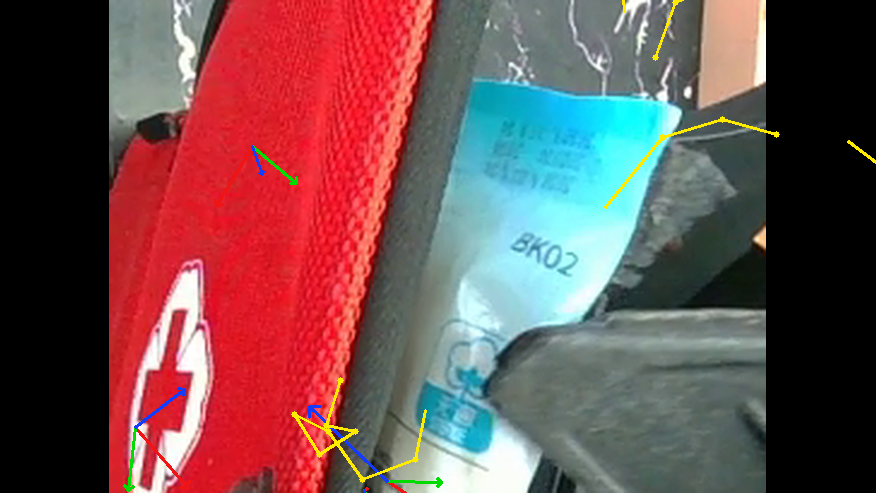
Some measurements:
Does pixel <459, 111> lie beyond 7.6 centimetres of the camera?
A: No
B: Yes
B: Yes

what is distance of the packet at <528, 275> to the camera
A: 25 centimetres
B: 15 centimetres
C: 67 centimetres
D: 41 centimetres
B: 15 centimetres

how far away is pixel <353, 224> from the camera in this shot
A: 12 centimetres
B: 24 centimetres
A: 12 centimetres

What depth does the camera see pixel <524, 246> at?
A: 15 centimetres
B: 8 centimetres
A: 15 centimetres

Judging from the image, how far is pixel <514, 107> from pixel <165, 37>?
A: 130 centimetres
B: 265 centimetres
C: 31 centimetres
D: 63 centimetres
C: 31 centimetres

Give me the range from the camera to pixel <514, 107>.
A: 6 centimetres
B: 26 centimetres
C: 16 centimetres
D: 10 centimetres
C: 16 centimetres

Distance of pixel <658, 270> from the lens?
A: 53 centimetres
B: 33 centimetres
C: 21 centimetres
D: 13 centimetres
C: 21 centimetres

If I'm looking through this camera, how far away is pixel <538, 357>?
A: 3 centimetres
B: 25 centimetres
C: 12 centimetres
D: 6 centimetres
C: 12 centimetres

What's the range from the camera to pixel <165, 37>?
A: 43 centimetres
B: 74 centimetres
A: 43 centimetres

